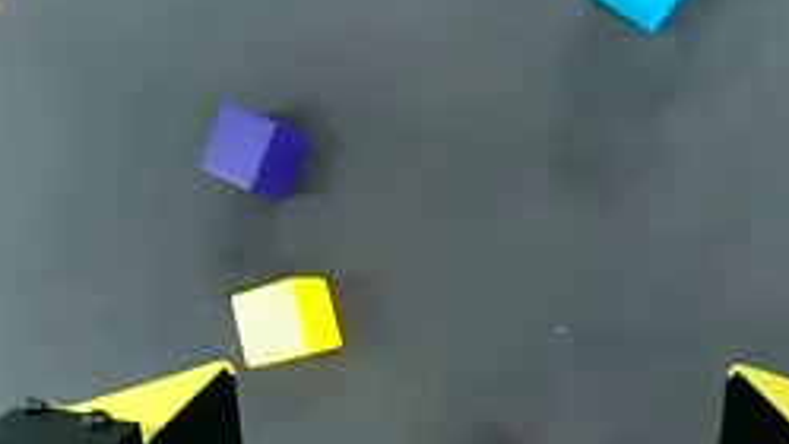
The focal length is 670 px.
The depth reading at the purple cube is twenty-six centimetres.
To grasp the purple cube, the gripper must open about four centimetres.
